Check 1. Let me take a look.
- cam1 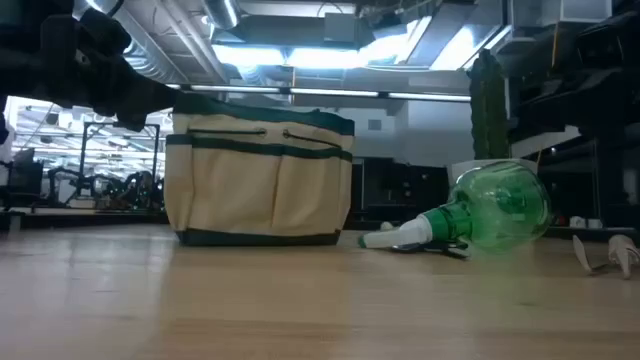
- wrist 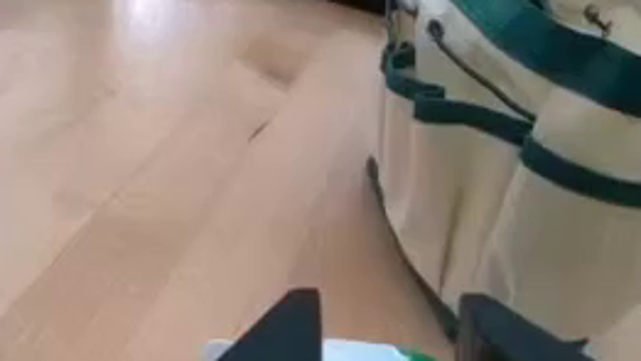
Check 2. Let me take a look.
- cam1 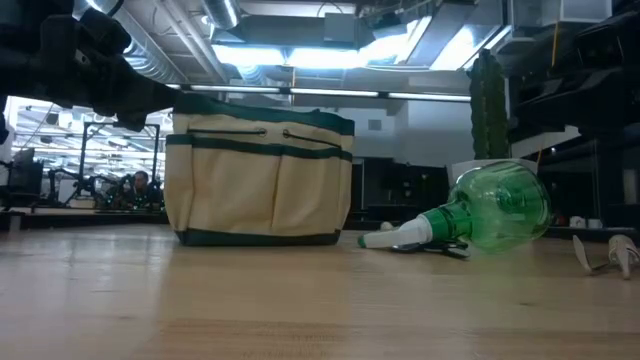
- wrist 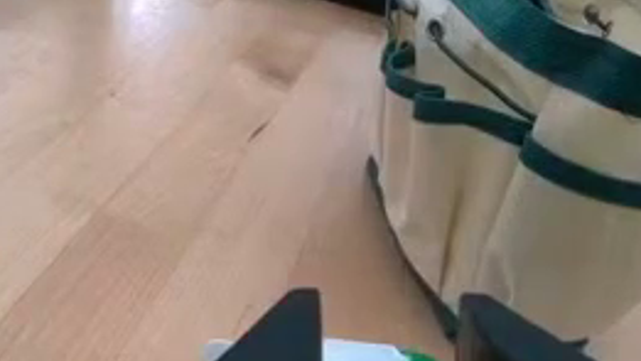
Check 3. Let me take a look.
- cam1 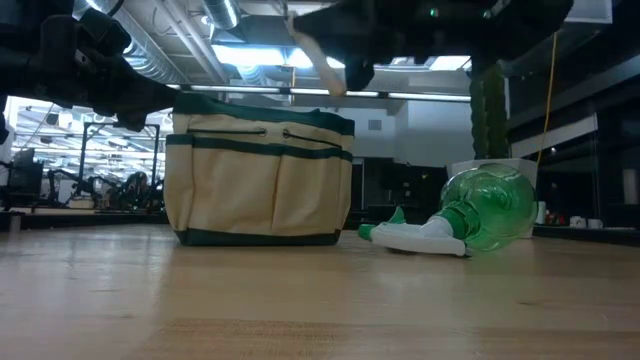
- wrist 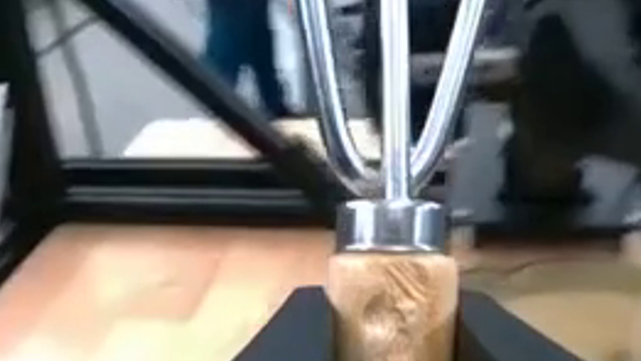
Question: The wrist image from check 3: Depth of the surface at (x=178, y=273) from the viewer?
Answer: approximately 51.0 cm

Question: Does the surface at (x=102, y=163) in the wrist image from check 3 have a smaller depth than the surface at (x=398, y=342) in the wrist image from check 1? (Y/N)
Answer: N

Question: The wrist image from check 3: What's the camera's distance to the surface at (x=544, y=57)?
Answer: approximately 30.0 cm

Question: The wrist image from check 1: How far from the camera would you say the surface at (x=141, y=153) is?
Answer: approximately 41.7 cm

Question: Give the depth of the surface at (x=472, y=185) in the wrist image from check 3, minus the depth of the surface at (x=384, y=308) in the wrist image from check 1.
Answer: 17.9 cm

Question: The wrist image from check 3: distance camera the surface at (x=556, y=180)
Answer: approximately 50.6 cm

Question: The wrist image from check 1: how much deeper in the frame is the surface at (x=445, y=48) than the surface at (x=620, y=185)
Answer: approximately 5.2 cm

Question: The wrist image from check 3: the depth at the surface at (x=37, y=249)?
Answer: approximately 55.0 cm

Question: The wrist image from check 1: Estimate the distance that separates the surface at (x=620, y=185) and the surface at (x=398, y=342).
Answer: approximately 11.3 cm

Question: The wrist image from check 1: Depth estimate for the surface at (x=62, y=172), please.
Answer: approximately 38.5 cm

